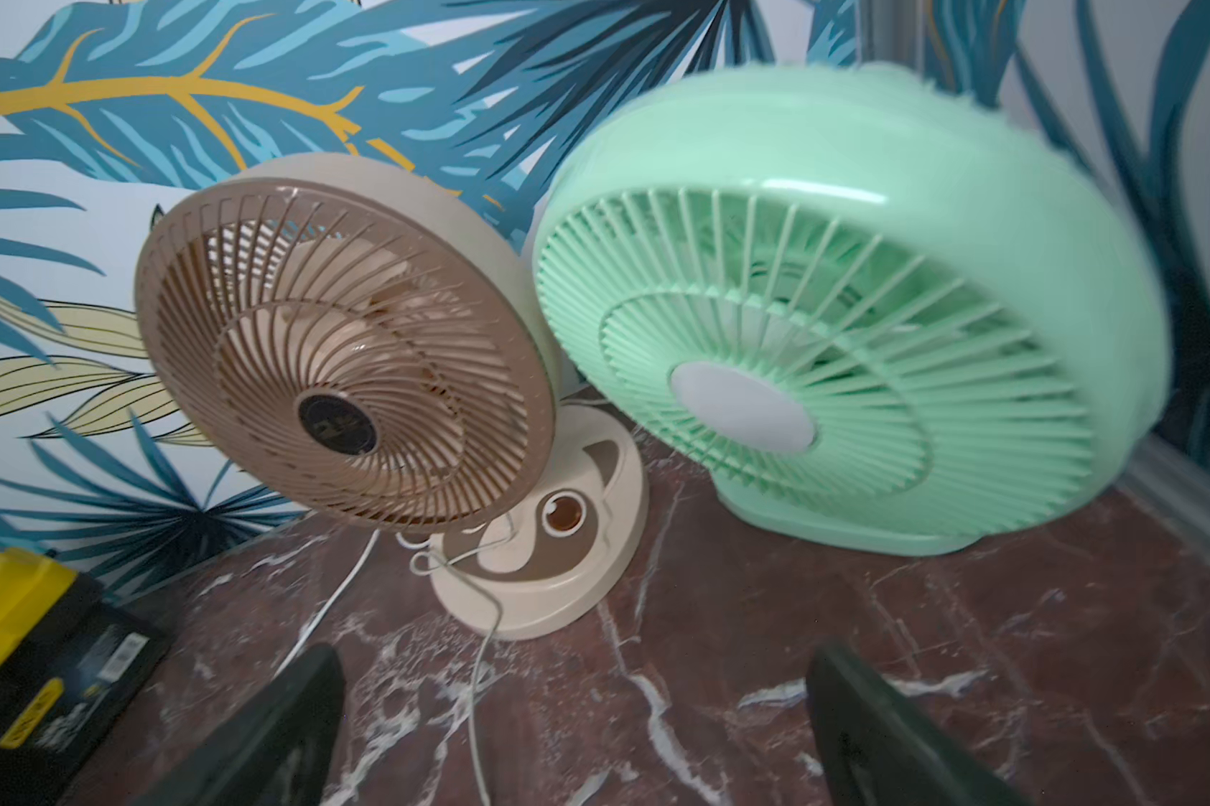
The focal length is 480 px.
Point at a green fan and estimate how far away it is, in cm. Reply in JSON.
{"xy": [851, 326], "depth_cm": 13.6}
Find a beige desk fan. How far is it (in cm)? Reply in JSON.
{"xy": [344, 355], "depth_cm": 25.0}
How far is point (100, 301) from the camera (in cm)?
47.4
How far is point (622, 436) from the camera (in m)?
0.453
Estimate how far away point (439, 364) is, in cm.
25.3
